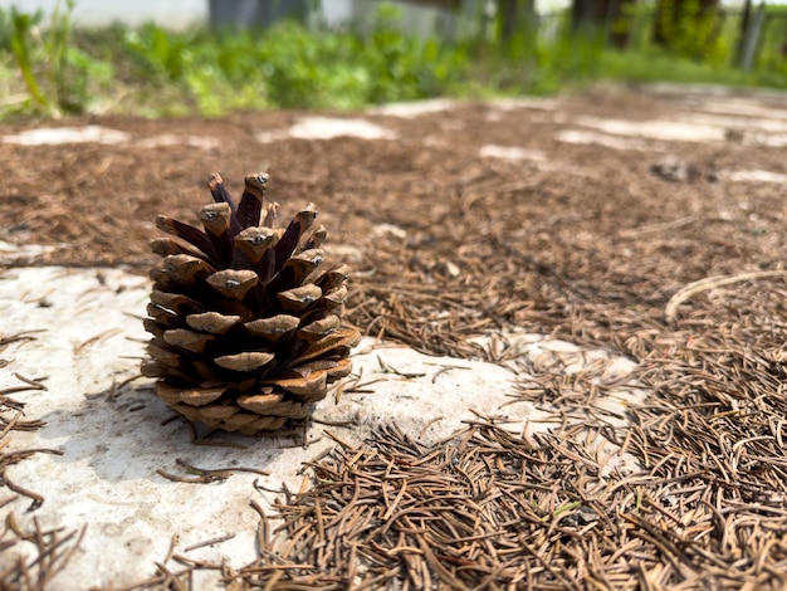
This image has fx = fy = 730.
estimated width of the pine cone at <245, 314> (inches)	2.1
